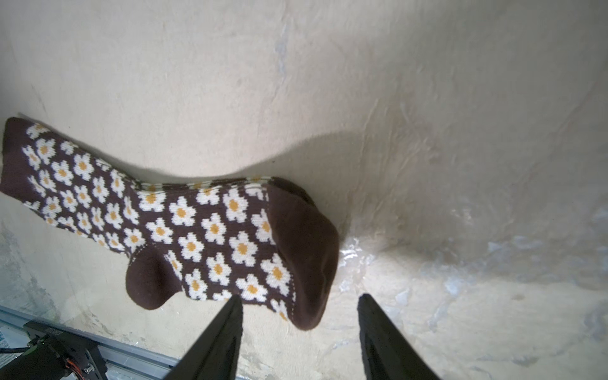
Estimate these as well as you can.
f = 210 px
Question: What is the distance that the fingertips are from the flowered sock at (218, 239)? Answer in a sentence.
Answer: The gap between the jaw tips and the flowered sock is about 78 millimeters.

